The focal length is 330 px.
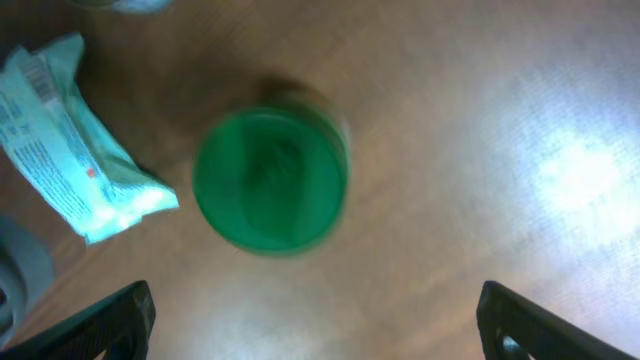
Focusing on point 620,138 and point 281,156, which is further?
point 620,138

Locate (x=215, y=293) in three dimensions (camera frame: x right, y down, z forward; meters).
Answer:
(-0.083, 0.094, 0.265)

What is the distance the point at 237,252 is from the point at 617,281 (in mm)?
271

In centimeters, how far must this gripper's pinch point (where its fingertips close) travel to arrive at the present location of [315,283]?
16.3

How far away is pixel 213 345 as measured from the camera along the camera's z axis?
287mm

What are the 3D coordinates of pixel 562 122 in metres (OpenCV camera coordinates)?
(0.145, -0.033, 0.190)

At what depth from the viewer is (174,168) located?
0.229m

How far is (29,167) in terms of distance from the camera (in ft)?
0.646

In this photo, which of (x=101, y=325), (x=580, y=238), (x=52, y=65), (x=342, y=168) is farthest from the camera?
(x=580, y=238)

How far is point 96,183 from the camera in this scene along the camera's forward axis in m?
0.202

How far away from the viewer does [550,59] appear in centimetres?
17.9

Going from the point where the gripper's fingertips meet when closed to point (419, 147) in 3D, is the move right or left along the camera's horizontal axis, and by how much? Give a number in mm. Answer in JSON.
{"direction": "right", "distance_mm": 65}

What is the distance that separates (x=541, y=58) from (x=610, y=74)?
1.53 inches

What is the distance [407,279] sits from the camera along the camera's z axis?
0.240 meters

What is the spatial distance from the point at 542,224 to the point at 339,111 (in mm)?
154

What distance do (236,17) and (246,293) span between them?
0.201m

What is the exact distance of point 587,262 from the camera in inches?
8.66

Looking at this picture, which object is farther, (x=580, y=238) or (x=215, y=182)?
(x=580, y=238)

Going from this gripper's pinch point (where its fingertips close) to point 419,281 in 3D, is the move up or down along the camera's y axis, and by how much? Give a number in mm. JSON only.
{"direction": "down", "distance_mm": 41}

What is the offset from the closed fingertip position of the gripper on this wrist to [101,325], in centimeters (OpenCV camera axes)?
(-4.8, -0.2, -2.2)

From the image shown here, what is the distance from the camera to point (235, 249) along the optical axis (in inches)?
9.75

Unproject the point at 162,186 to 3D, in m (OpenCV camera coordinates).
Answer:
(-0.107, 0.005, 0.223)

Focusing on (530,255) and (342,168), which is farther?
(530,255)

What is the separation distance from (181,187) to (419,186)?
0.167m

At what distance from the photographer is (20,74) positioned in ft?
0.602

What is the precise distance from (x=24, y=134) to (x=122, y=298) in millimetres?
176

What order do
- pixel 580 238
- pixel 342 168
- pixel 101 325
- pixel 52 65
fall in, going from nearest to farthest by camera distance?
pixel 101 325 → pixel 342 168 → pixel 52 65 → pixel 580 238
